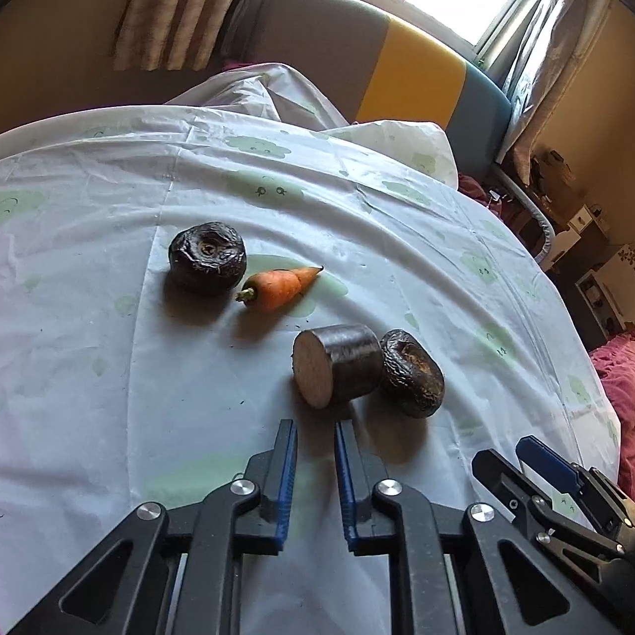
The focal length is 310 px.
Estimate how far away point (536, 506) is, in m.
0.092
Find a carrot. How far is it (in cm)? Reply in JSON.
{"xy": [267, 290], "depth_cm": 14.6}
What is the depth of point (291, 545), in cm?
10.3
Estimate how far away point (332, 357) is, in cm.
12.2
